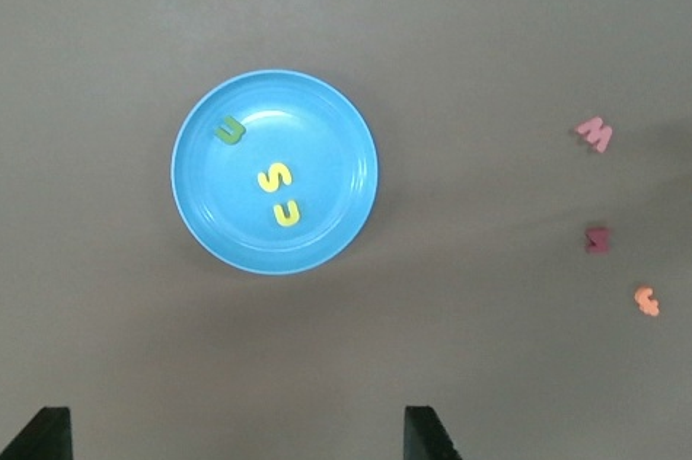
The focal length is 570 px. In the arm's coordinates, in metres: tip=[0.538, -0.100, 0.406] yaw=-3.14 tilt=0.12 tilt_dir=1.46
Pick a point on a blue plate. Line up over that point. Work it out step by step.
Blue plate: at (276, 159)
Where the gripper would land: (270, 184)
Offset right in the picture ≈ 0.006 m
Offset up in the picture ≈ 0.025 m
Picture right, in the arm's axes = (cos(yaw), sin(yaw)) = (cos(-3.14), sin(-3.14)) = (-1.000, -0.002)
Picture up, in the arm's axes = (-sin(yaw), cos(yaw)) = (0.002, -1.000)
Move = offset right × picture right + offset up × picture up = 0.006 × (-1.000, -0.002) + 0.025 × (0.002, -1.000) = (-0.006, -0.025) m
New position = tip + move = (0.538, -0.100) + (-0.006, -0.025) = (0.532, -0.125) m
Length of the move = √((-0.006)² + (-0.025)²) = 0.026 m
Already lined up (within 0.02 m)? 0.026 ≥ 0.02, so no
